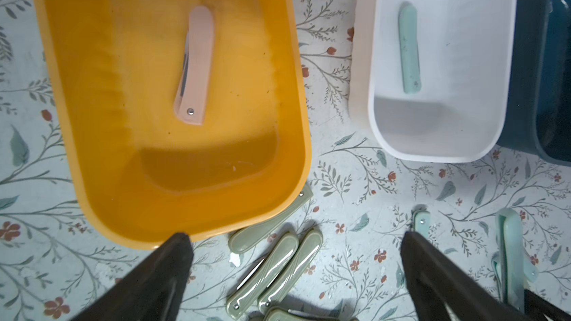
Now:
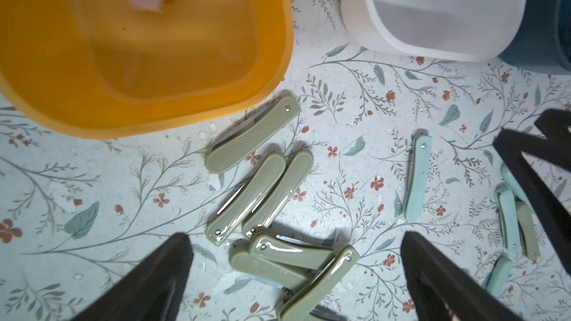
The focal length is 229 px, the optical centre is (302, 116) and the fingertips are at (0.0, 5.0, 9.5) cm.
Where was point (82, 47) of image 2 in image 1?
[135, 154]
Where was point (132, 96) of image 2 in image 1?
[171, 189]
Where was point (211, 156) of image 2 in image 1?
[234, 238]
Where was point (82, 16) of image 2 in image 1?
[137, 125]
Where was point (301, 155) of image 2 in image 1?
[312, 235]
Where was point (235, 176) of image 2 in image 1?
[253, 253]
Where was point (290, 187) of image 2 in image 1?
[301, 263]
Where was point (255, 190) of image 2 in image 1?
[271, 267]
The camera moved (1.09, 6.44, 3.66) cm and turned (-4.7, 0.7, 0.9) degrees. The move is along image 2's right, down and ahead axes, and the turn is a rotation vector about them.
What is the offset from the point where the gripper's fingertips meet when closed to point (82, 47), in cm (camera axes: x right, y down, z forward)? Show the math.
Same point in image 1: (135, 154)
Lens distortion: small, but non-square pixels can throw off triangulation
Depth by eye ≈ 17.1 cm
Right of the camera ≈ -16.5 cm
Down from the camera ≈ -4.8 cm
From the fingertips = (right, down, depth) − fingertips = (-16.5, -4.8, 17.1) − (0.0, 5.0, 9.5) = (-16.5, -9.8, 7.6) cm
Would closing now pinch that exact spot? no
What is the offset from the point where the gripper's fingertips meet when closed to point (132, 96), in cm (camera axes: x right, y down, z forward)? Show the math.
Same point in image 1: (171, 189)
Lens distortion: small, but non-square pixels can throw off triangulation
Depth by eye ≈ 18.6 cm
Right of the camera = (x − centre x) × depth / focal length = (132 − 302) × 18.6 / 229 = -13.8 cm
Down from the camera = (y − centre y) × depth / focal length = (96 − 116) × 18.6 / 229 = -1.6 cm
From the fingertips = (right, down, depth) − fingertips = (-13.8, -1.6, 18.6) − (0.0, 5.0, 9.5) = (-13.8, -6.6, 9.1) cm
Would closing now pinch that exact spot? no
